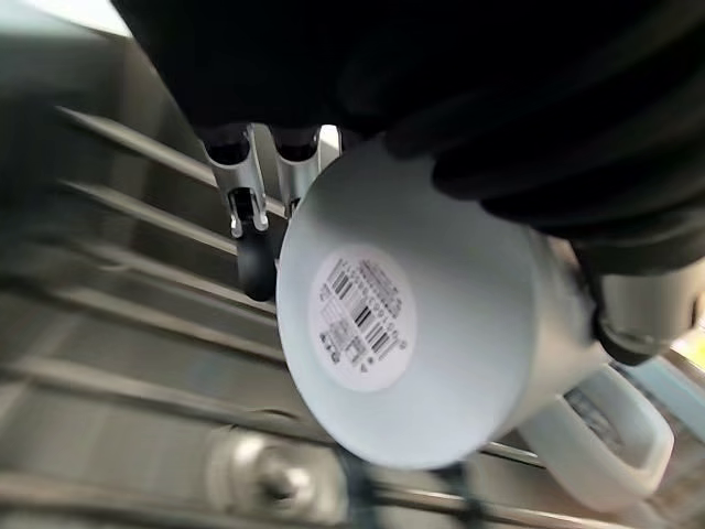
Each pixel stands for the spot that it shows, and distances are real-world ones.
Operator: What's the length of the vector from point column 487, row 360 to point column 230, row 198? No need to be exact. Tell me briefly.
Robot: Somewhere around 12 centimetres.
Operator: Find the distance between point column 624, row 317 and the camera. No need to be exact. Tell me briefly.
Robot: Roughly 8 centimetres from the viewpoint.
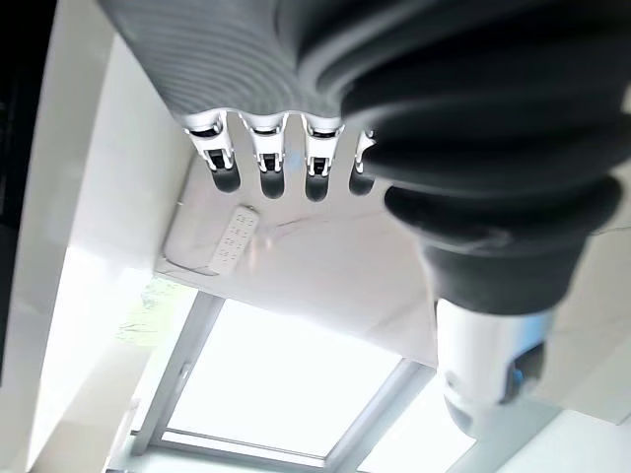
Operator: What's the length of the vector from point column 430, row 308 to point column 577, row 117? No need to be exact. Tell me briefly.
Robot: Somewhere around 111 centimetres.
Operator: Find the distance between point column 97, row 126 and the camera. No need to be exact. Tell me briefly.
Robot: Roughly 24 centimetres from the viewpoint.
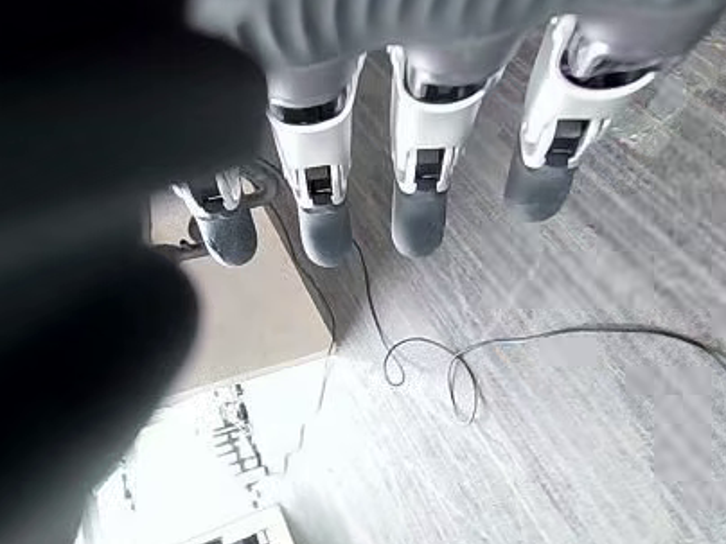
Operator: What's the length of the vector from point column 126, row 300 to point column 714, row 367? No need to be exact. Tell me briefly.
Robot: Somewhere around 77 centimetres.
Operator: Find the distance between point column 283, row 88 and the camera. No need to be exact. Tell me briefly.
Robot: Roughly 10 centimetres from the viewpoint.
